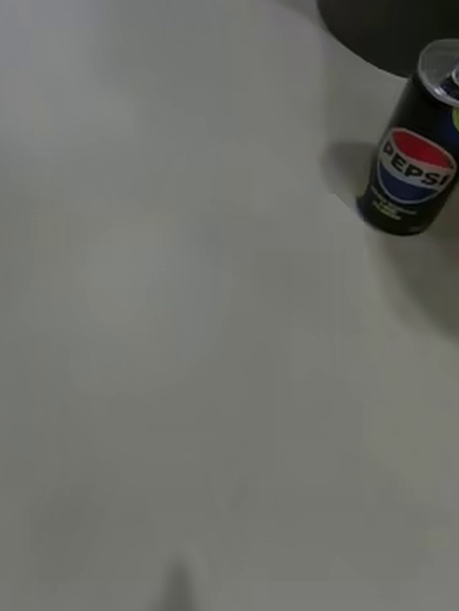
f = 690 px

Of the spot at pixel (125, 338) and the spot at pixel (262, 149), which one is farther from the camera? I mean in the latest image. spot at pixel (262, 149)
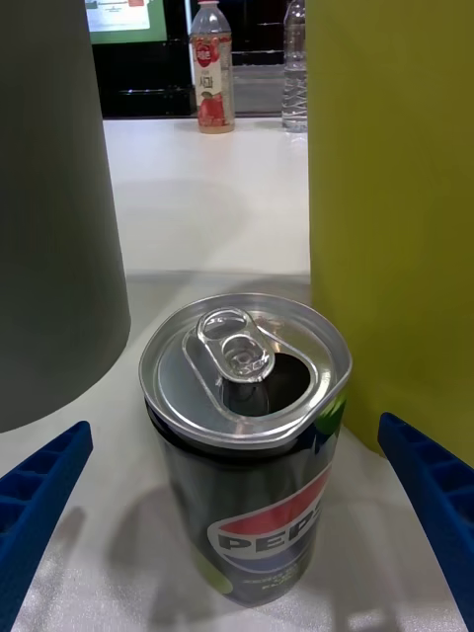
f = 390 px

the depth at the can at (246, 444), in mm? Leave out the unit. 81
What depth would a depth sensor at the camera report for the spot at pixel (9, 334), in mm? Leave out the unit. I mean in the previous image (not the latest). 337
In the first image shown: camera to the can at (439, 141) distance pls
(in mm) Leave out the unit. 361
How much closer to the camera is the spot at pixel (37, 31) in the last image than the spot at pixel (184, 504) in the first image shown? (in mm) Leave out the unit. 172
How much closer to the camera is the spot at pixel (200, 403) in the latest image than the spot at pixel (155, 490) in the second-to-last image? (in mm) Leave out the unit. 223
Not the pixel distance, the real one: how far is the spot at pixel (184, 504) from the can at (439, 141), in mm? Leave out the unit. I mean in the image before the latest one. 225
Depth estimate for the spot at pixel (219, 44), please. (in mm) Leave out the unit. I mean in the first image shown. 492
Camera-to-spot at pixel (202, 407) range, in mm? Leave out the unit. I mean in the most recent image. 88
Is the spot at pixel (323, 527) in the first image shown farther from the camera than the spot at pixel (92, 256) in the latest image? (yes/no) Yes.
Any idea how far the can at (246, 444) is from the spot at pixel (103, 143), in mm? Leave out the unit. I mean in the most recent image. 183
